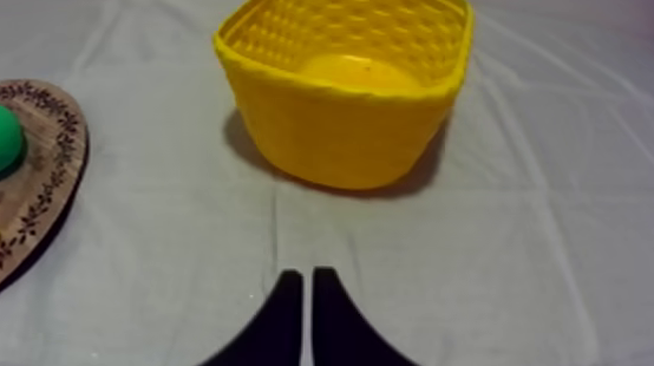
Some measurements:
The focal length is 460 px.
In this picture, how far from the camera is the spot at pixel (x=125, y=91)?
a: 70 mm
b: 233 mm
c: 426 mm
d: 128 mm
c
In this picture, how far from the camera is the spot at pixel (x=462, y=201)?
a: 690 mm
b: 359 mm
b
In this picture, how far from the camera is the spot at pixel (x=536, y=200)?
a: 168 mm
b: 540 mm
c: 366 mm
d: 248 mm
c
In this picture, how far from the camera is the spot at pixel (x=497, y=194)?
a: 366 mm
b: 189 mm
c: 97 mm
a
In this picture, how far from the camera is the spot at pixel (x=11, y=187)?
a: 204 mm
b: 330 mm
b
In this picture, how far from the camera is the spot at pixel (x=124, y=14)?
a: 1126 mm
b: 539 mm
b
Quick one: depth of the spot at pixel (x=564, y=150)?
a: 415 mm
b: 272 mm
a
